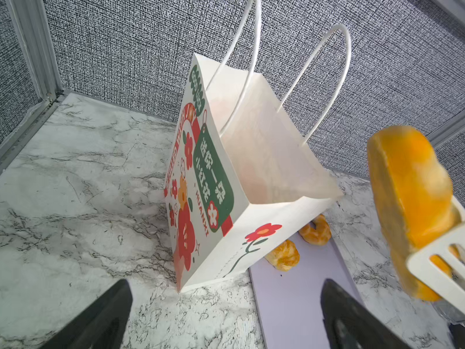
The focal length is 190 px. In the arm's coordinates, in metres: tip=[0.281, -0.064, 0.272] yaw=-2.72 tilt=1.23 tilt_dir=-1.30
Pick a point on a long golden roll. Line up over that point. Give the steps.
Long golden roll: at (408, 187)
Spot straight below the gripper: (154, 338)
Gap right in the image ≈ 0.096 m
Gap up in the image ≈ 0.046 m
Image right, in the arm's axes = (cos(yaw), sin(yaw)) = (cos(-2.72), sin(-2.72)) = (-0.912, -0.409)
Image up, in the arm's axes = (-sin(yaw), cos(yaw)) = (0.409, -0.912)
Move = gap right × image right + gap up × image up = 0.096 × (-0.912, -0.409) + 0.046 × (0.409, -0.912) = (-0.069, -0.081) m
Goal = tip + move = (0.281, -0.064) + (-0.069, -0.081) = (0.212, -0.145) m
Length of the move = √((-0.069)² + (-0.081)²) = 0.106 m
Lined up before the move (within 0.02 m)? 0.106 ≥ 0.02, so no
